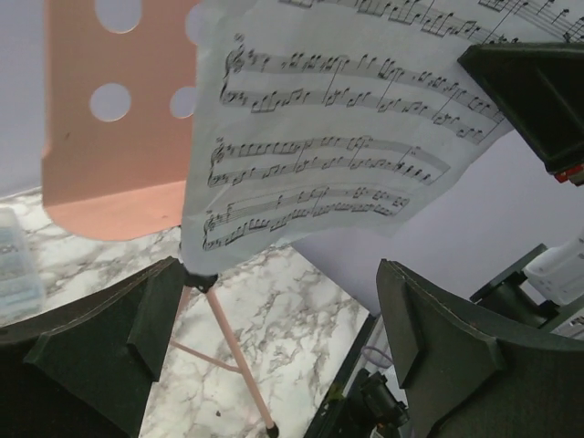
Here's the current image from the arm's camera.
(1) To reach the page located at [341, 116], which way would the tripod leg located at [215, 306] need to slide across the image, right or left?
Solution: Right
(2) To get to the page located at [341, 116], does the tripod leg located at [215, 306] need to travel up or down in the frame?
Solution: Up
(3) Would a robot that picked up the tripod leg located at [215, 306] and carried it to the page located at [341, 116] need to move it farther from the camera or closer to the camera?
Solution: Closer
